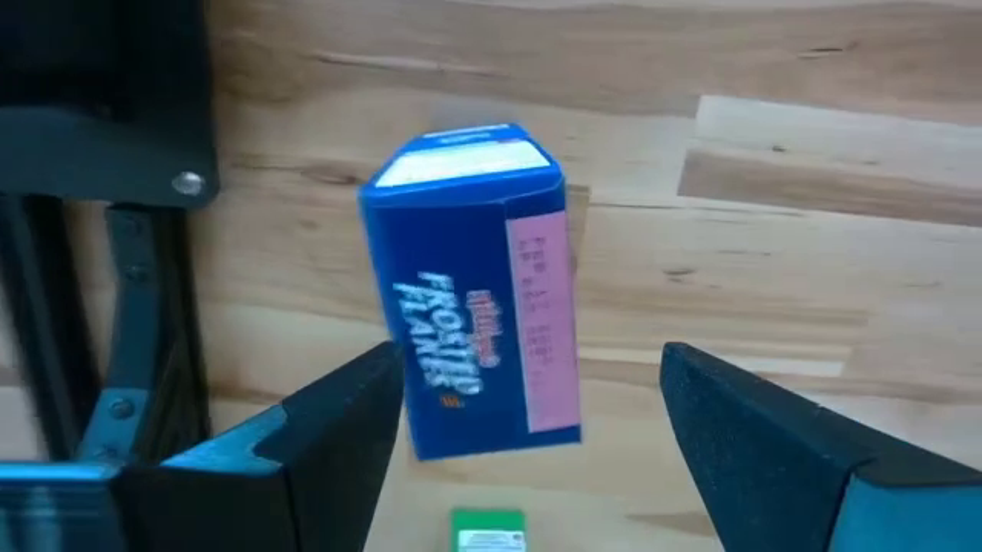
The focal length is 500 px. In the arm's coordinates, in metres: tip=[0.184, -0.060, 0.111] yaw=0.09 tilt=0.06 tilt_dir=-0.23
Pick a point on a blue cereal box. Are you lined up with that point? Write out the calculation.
Blue cereal box: pixel (468, 292)
Where the gripper would land: (539, 365)
Error right in the picture ~ -0.015 m
Error up in the picture ~ 0.018 m
Picture right, in the arm's axes = (cos(yaw), sin(yaw)) = (cos(0.09), sin(0.09)) = (0.996, 0.090)
Picture up, in the arm's axes = (-sin(yaw), cos(yaw)) = (-0.090, 0.996)
Move = error right * picture right + error up * picture up = -0.015 * (0.996, 0.090) + 0.018 * (-0.090, 0.996) = (-0.017, 0.017) m
New position = tip + move = (0.184, -0.060) + (-0.017, 0.017) = (0.167, -0.043) m
Length of the move = sqrt((-0.017)**2 + 0.017**2) = 0.024 m
Lined up (within 0.02 m)? 0.024 >= 0.02, so no
